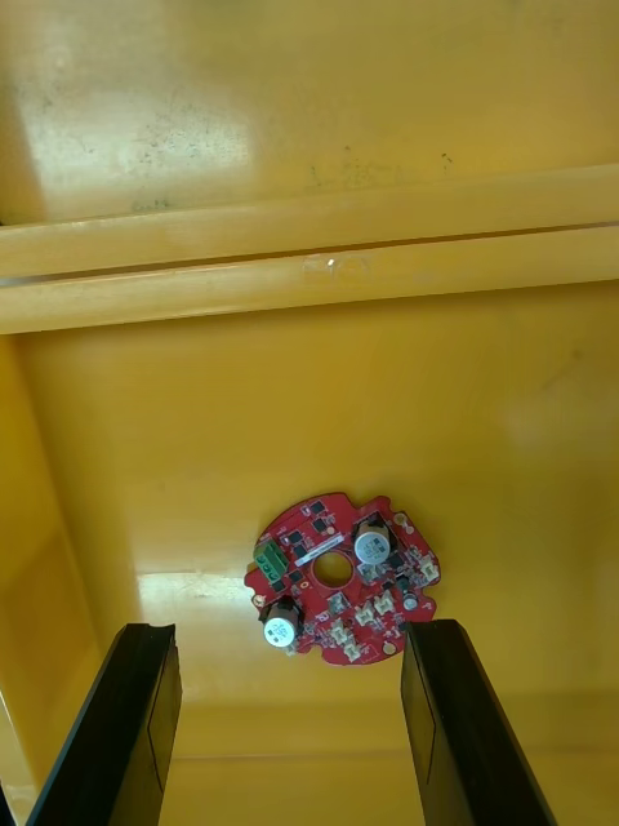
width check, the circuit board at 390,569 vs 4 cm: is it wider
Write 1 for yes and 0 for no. 1
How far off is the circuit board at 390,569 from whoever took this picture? around 238 mm
